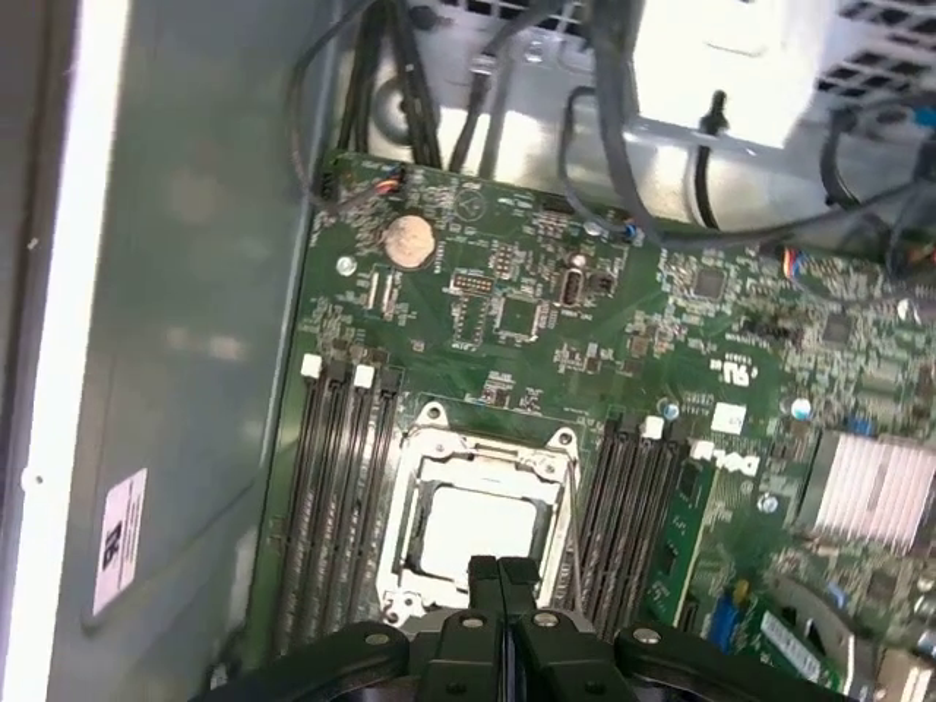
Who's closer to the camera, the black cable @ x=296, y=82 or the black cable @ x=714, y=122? The black cable @ x=714, y=122
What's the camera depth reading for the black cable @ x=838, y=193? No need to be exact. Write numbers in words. Two hundred twenty-two millimetres
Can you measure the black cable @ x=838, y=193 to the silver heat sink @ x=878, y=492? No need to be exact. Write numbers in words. One hundred twenty-three millimetres
